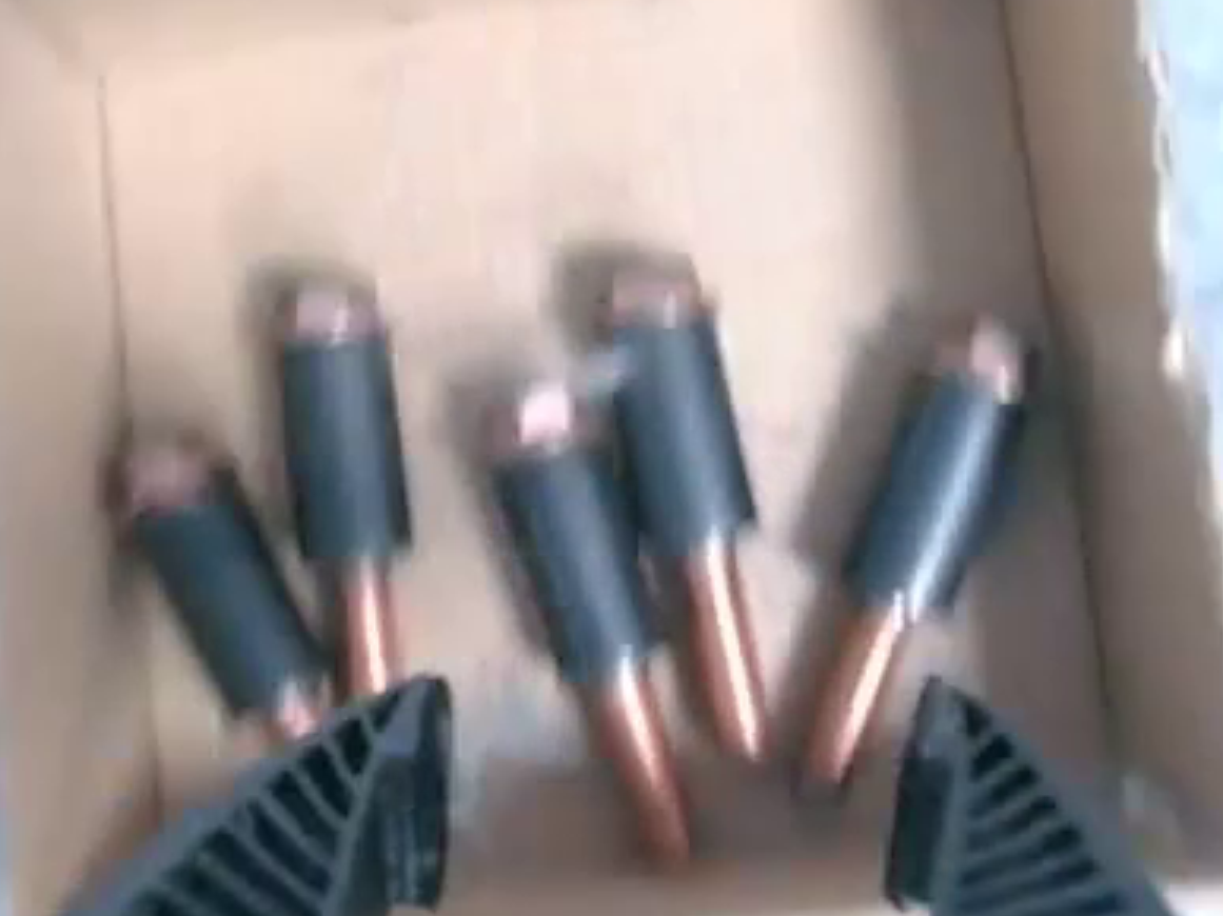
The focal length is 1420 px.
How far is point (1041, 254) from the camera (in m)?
0.22
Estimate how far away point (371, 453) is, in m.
0.21
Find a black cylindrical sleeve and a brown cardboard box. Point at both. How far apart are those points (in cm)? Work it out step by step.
Black cylindrical sleeve: pixel (560, 494), depth ≈ 20.7 cm
Brown cardboard box: pixel (794, 20), depth ≈ 22.8 cm
Offset in the image plane ≈ 8.4 cm
Depth offset = 22.8 − 20.7 = 2.1 cm
Straight-line distance = √(offset in the image plane² + depth offset²) = √(8.4² + 2.1²) = 8.7 cm
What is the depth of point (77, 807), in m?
0.20
